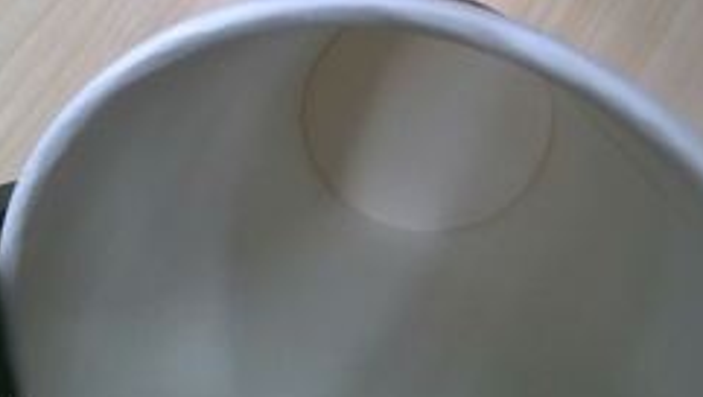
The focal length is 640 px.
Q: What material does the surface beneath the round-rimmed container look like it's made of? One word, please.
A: Wood
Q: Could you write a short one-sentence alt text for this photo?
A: A close-up view looking down into an empty, pale container with a rounded rim.
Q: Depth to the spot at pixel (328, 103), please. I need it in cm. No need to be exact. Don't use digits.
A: Fifteen centimetres.
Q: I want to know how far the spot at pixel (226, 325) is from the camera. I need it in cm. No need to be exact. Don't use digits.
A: Ten centimetres.
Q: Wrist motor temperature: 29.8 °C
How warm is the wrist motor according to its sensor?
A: 29.8 °C
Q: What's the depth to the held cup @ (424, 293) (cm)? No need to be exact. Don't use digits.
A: Thirteen centimetres.
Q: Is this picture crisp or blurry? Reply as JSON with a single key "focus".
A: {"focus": "blurry"}
